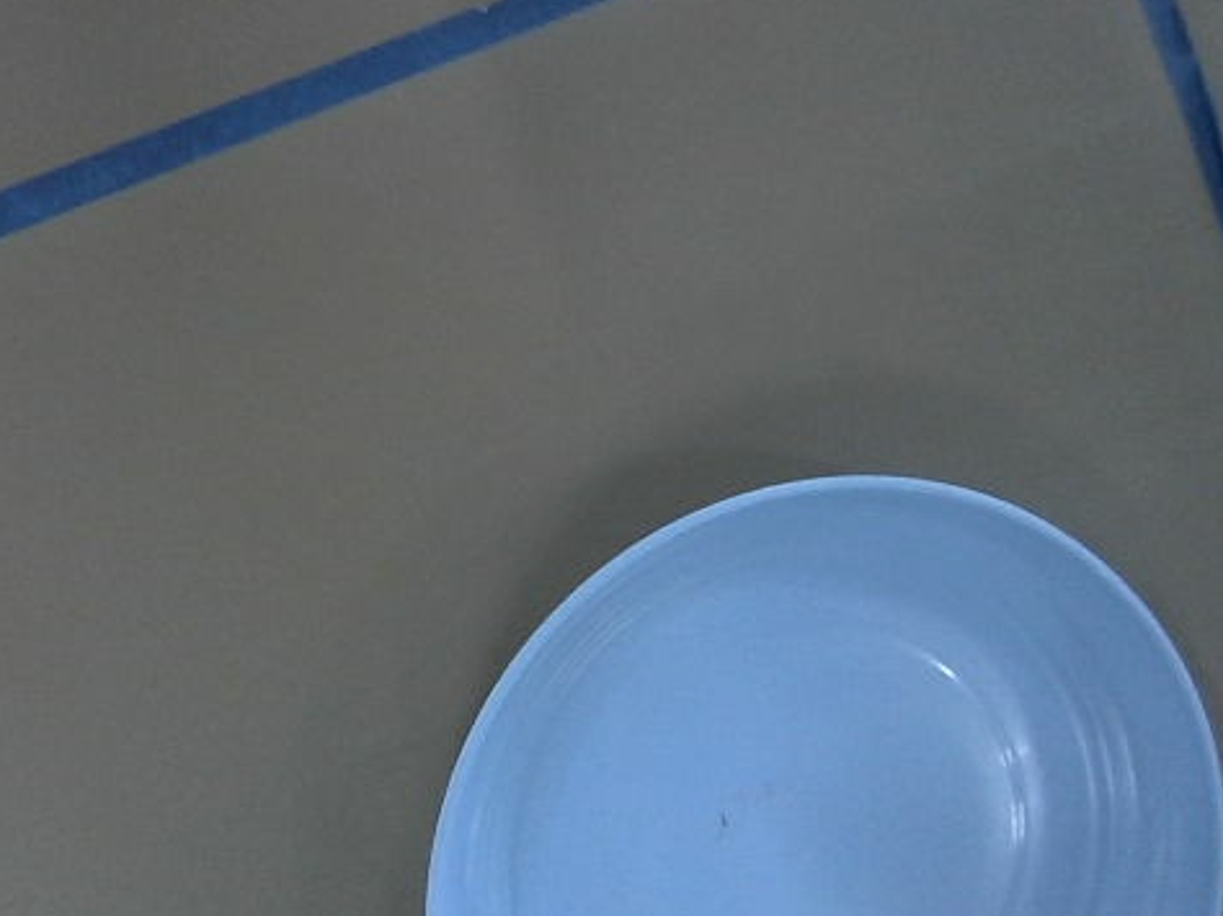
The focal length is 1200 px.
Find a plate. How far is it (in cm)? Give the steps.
Position in the image: (852, 772)
Opposite edges: (457, 766), (1219, 766)
Size in pixels = 1219 - 457 = 762 px
Real size: about 19.5 cm
Distance = focal length * real size / size in pixels = 1200 * 19.5 / 762 = 30.7 cm
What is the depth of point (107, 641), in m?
0.283
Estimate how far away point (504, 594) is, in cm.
29.8
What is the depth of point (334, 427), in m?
0.288
